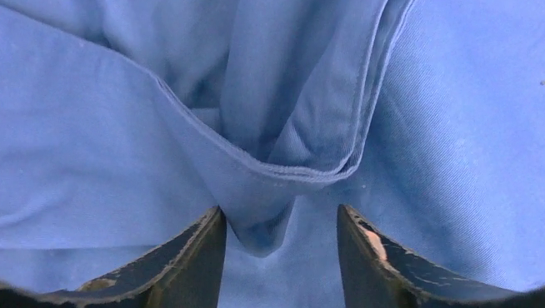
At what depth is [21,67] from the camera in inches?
7.55

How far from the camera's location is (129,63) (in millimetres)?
179

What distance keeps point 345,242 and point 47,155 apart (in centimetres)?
15.6

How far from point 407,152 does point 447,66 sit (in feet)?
0.123

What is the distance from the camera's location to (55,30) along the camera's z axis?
0.191 metres

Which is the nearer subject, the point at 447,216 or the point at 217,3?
the point at 447,216

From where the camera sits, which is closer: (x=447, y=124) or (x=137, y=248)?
(x=447, y=124)

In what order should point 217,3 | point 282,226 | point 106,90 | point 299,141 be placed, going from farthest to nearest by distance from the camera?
point 217,3 → point 106,90 → point 282,226 → point 299,141

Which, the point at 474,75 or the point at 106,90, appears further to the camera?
the point at 106,90

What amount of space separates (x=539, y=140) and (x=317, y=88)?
0.104 metres

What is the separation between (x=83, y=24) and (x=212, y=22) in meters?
0.068

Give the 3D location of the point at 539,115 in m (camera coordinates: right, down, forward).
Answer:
(0.115, -0.017, 0.151)

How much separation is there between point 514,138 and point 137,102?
6.71 inches

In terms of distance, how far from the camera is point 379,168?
16.7 centimetres

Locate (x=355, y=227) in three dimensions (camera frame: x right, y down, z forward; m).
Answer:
(0.026, 0.023, 0.112)

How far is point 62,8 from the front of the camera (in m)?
0.198

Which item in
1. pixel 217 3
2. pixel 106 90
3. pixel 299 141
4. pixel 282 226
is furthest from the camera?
pixel 217 3

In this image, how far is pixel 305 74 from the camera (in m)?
0.144

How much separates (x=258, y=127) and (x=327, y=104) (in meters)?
0.041

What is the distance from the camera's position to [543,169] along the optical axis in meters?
0.151

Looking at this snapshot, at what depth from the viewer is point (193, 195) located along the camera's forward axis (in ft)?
0.577

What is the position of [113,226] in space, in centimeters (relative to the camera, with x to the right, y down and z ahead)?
(-8.0, 3.7, 18.3)

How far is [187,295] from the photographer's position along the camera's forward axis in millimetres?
85
